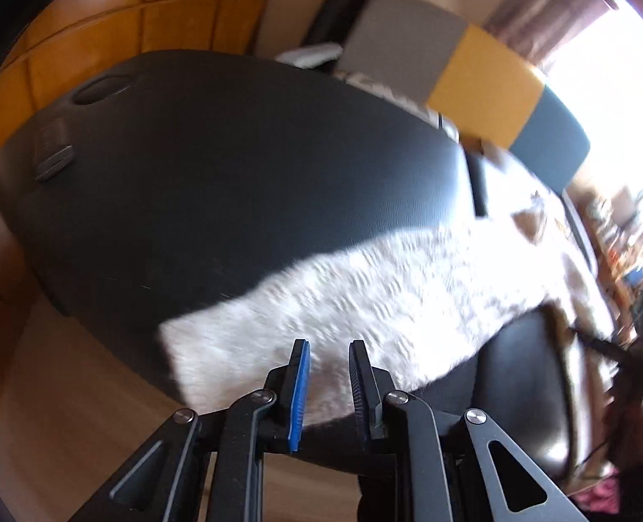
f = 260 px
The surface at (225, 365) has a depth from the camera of 5 inches.
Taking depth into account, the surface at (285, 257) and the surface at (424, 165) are 9 inches apart.
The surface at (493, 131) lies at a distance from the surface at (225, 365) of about 43 inches.
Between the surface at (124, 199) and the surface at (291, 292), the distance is 6 inches.
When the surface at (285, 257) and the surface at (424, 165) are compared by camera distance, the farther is the surface at (424, 165).
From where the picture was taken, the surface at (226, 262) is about 6 inches away.
